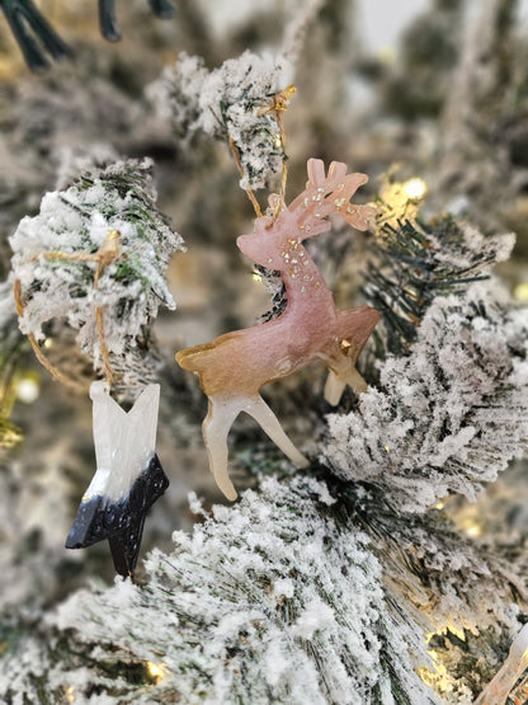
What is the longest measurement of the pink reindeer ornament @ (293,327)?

Somewhere around 0.082 metres.

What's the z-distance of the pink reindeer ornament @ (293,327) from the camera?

The depth is 0.151 metres.

